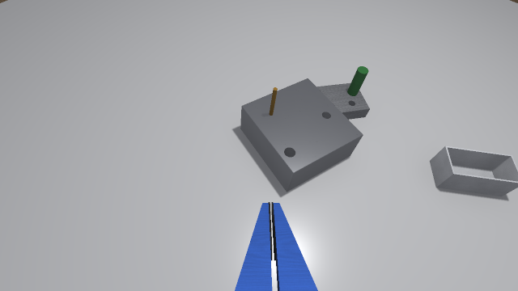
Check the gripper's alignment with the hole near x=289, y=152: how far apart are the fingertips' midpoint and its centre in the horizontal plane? 13.0 centimetres
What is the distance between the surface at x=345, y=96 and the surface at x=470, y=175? 20.7 centimetres
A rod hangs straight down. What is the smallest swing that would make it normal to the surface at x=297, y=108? 0°
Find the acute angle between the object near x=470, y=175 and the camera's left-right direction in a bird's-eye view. 7°
